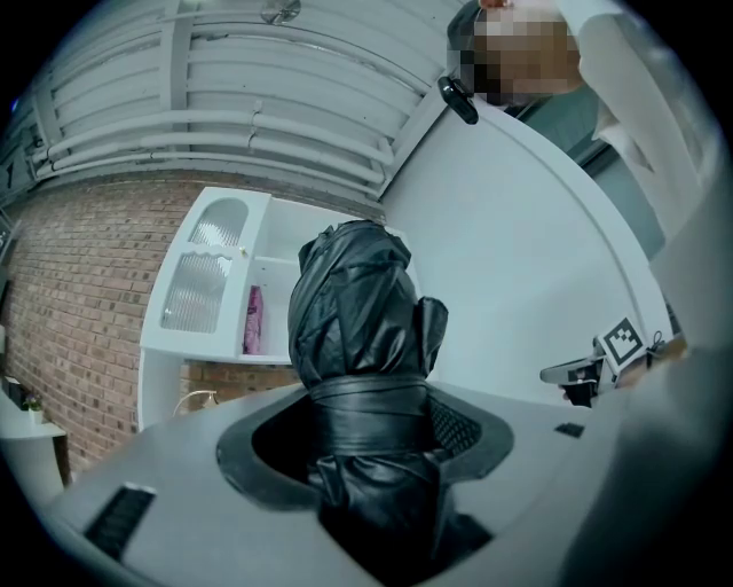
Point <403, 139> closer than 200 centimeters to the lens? Yes
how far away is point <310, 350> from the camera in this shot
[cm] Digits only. 8.8
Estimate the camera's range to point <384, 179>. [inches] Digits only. 47.4
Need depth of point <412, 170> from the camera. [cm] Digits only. 117.7
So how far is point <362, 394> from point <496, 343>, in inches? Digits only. 30.2
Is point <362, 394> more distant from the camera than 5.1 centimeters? Yes
